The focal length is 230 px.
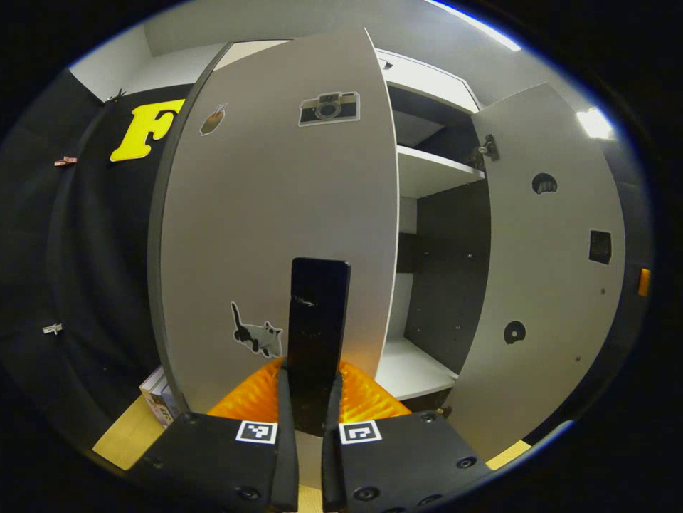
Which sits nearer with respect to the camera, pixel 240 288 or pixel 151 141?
pixel 240 288

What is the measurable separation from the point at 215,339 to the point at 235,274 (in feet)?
0.218

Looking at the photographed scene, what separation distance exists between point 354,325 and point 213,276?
0.107 m

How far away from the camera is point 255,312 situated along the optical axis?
0.149m

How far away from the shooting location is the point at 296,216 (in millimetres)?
145

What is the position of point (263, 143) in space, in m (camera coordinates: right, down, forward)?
(-0.055, -0.095, 0.145)

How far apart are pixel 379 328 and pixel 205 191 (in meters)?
0.166

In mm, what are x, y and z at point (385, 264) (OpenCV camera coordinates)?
(28, 6, 143)

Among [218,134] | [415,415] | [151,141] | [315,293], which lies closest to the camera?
[415,415]

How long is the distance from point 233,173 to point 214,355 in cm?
16.6

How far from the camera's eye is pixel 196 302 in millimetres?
150

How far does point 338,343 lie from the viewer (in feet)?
0.357

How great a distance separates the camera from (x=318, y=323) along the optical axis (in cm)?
10.8

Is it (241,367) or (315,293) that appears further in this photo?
(241,367)

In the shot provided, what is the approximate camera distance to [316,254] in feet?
0.469

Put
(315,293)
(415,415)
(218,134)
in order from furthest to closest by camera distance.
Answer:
(218,134) > (315,293) > (415,415)

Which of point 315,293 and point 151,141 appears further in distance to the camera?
point 151,141

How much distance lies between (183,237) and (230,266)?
0.050 metres

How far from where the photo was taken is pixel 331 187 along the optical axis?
0.145 m

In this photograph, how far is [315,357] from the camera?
110 millimetres

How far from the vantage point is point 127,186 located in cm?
27.7

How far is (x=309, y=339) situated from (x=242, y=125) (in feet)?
0.595

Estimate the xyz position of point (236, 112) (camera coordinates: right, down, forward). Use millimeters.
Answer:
(-84, -140, 144)
